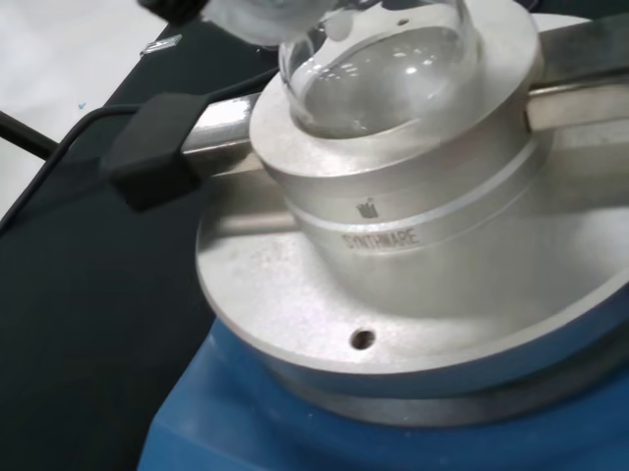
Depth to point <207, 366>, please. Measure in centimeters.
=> 19.6 cm.
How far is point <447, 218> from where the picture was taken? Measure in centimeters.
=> Roughly 14.0 cm from the viewpoint.
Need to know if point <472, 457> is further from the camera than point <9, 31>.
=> no
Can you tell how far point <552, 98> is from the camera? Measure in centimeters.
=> The depth is 13.4 cm.
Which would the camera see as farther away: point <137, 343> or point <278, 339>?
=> Point <137, 343>, by depth.
